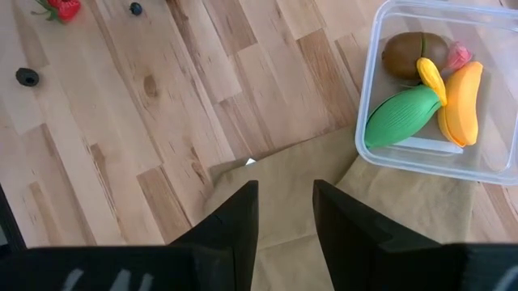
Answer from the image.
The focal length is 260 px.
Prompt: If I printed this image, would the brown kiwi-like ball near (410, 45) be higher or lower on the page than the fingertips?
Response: Higher.

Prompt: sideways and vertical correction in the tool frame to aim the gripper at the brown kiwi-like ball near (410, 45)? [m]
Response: Right: 0.145 m; up: 0.058 m.

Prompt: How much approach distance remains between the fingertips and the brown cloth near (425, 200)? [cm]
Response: ~18.6 cm.

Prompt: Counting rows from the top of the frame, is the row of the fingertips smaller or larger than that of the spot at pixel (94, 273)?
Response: Smaller.

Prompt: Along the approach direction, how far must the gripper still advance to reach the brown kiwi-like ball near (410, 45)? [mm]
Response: ~204 mm.

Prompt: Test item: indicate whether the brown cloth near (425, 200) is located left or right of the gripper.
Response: Right.

